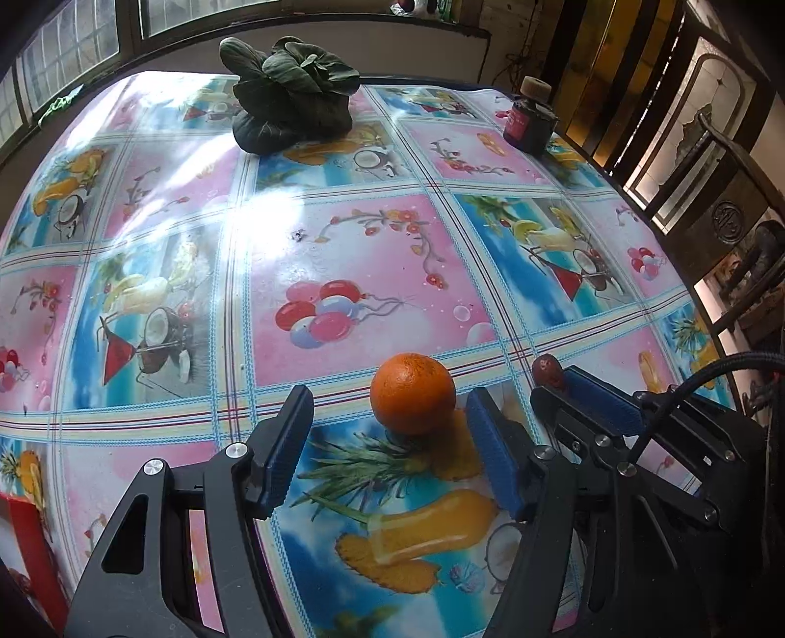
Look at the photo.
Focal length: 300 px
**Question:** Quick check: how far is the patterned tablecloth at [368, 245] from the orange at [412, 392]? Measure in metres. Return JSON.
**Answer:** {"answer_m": 0.10}

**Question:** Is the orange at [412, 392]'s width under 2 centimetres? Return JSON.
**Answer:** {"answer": false}

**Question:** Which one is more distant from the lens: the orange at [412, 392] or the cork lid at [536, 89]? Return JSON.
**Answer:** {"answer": "cork lid"}

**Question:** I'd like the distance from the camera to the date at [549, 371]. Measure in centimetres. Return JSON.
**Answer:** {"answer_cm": 14}

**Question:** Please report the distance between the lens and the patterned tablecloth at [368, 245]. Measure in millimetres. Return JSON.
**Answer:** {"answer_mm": 182}

